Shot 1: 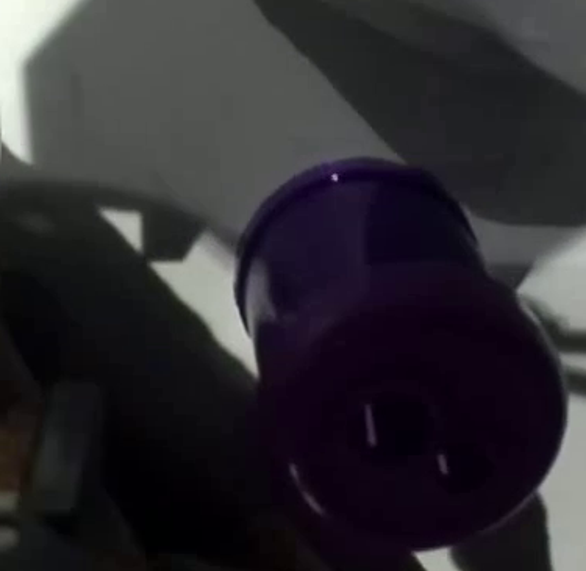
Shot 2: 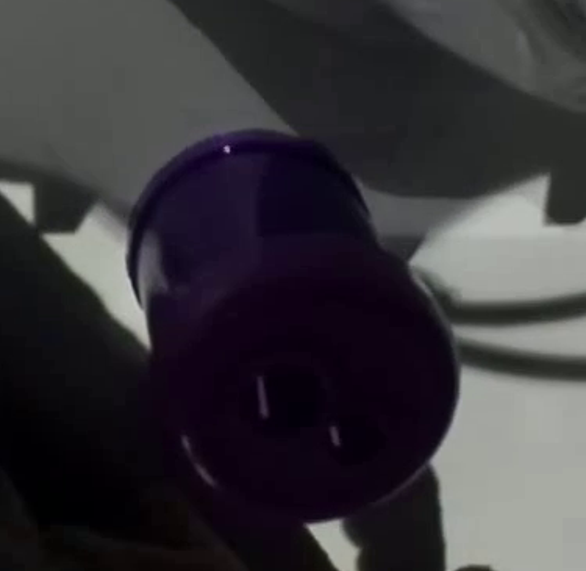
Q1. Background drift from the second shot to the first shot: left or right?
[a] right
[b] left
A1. a

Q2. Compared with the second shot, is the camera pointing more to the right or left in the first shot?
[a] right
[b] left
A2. b

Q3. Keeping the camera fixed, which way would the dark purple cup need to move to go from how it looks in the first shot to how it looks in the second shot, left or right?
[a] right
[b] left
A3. b

